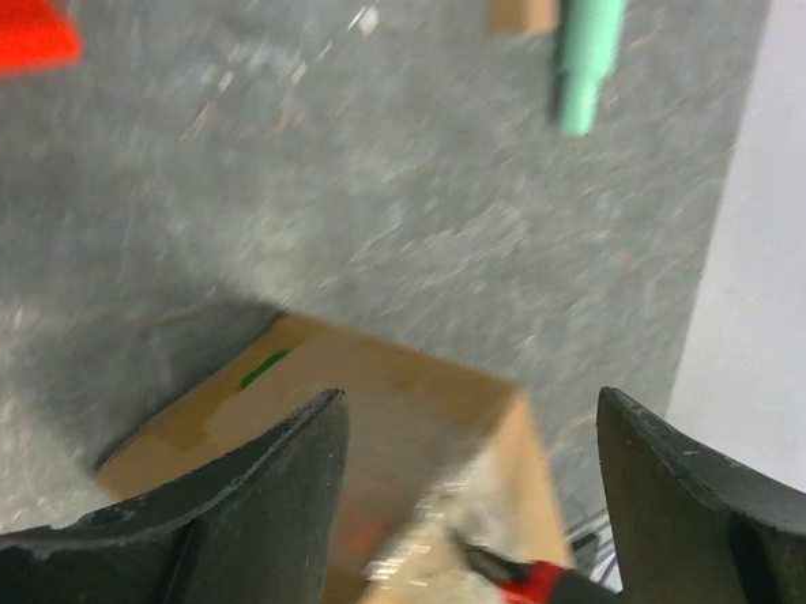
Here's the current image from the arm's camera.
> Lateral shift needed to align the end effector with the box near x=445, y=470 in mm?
Left 7 mm.
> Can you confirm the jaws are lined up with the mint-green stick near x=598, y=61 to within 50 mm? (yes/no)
No.
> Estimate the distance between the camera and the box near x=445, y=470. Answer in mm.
Approximately 161 mm.
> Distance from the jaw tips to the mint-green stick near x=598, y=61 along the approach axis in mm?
Approximately 261 mm.
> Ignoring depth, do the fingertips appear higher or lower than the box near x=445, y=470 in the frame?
Higher.
